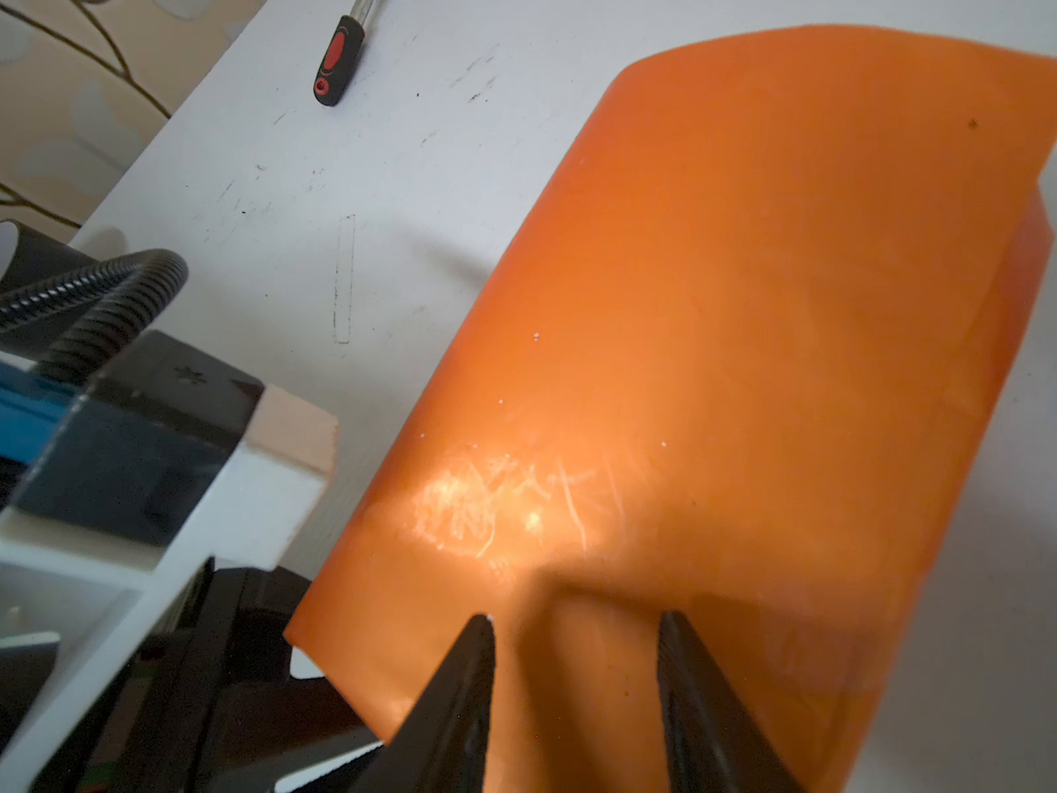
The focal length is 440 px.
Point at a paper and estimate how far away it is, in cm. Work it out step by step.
Position in the image: (749, 309)
Edges: (462, 326), (949, 518)
Size in the image = sqrt((949 - 462)**2 + (518 - 326)**2) = 523 px
Physical size ~ 12.6 cm
Distance = focal length * physical size / size in the image = 440 * 12.6 / 523 = 10.6 cm
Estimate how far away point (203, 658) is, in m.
0.117
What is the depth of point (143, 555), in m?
0.077
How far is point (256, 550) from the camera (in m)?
0.088
